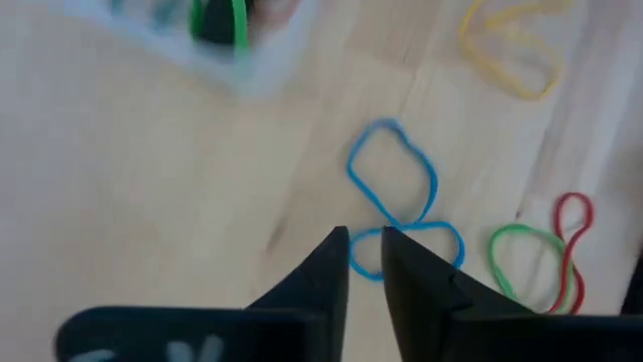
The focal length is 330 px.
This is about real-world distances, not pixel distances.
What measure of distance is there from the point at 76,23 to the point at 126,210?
0.110m

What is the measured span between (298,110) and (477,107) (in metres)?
0.114

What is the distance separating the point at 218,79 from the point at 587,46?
0.790 feet

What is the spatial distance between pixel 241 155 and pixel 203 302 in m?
0.089

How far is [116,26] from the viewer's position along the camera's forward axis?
0.185 m

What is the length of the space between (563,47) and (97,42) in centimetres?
29.0

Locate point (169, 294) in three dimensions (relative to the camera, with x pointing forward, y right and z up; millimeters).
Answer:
(187, -90, -63)

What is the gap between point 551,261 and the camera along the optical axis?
0.690 feet

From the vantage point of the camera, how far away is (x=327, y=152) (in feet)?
0.646

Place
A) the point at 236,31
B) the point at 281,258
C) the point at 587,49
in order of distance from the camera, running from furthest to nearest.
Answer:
the point at 587,49 → the point at 281,258 → the point at 236,31

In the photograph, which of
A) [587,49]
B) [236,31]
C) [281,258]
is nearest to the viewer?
[236,31]

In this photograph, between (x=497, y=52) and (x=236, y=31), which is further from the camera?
(x=497, y=52)

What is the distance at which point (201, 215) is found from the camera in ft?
0.622

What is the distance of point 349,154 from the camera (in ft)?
0.649

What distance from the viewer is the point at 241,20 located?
16.8 cm

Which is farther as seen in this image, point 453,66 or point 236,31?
point 453,66

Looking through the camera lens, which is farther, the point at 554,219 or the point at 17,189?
the point at 554,219

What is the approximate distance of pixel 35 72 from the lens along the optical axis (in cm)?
18.2

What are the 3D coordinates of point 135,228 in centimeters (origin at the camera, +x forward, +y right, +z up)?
(18.6, -10.9, -2.5)

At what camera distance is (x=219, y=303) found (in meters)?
0.190

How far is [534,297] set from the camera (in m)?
0.209

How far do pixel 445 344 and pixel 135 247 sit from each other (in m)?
0.183

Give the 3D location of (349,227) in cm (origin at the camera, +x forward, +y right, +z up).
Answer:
(19.8, 1.5, -2.6)
